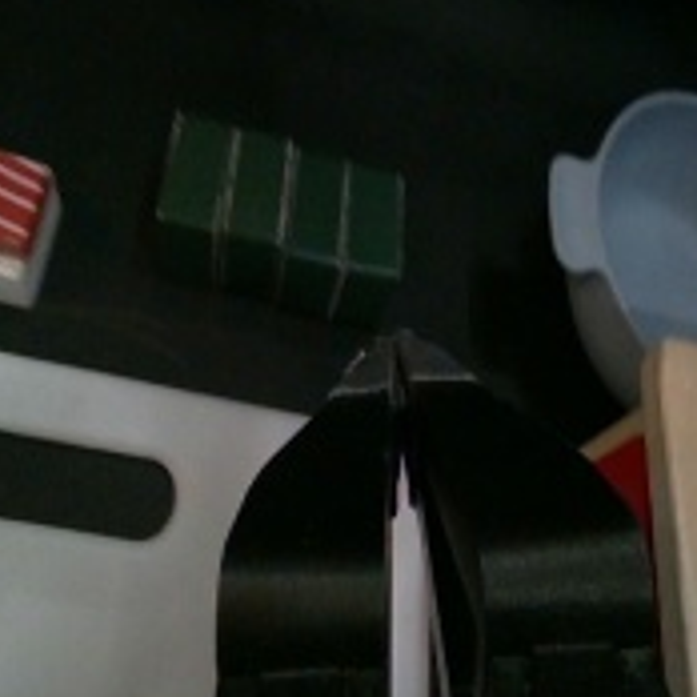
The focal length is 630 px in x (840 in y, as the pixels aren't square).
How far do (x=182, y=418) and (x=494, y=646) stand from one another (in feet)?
0.613

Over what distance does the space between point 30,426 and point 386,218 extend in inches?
5.77

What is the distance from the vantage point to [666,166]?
30.5cm

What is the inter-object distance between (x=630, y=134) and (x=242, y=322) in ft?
0.623

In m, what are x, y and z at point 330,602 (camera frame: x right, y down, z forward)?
(-0.002, 0.021, 0.072)

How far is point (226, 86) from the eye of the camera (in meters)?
0.293

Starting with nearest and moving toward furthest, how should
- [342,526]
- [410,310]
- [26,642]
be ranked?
[342,526]
[26,642]
[410,310]

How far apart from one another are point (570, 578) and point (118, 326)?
0.213 m

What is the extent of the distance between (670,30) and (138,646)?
38.7 centimetres

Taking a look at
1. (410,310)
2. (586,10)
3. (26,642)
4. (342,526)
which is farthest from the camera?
(586,10)

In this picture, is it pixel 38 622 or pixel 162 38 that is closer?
pixel 38 622

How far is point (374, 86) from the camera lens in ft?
1.021

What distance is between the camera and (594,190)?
25.3 centimetres

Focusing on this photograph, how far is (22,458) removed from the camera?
227 mm

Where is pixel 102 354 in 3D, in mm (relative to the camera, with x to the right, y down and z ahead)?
(-95, 2, 244)

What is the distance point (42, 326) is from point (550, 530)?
0.725ft

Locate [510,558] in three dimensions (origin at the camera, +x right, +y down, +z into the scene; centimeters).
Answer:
(1.9, 1.8, 7.3)

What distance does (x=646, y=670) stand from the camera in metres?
0.071

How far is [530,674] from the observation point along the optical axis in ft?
0.235

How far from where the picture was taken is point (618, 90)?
1.144 feet

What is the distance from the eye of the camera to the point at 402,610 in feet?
0.788

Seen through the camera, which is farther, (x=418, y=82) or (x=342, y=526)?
(x=418, y=82)
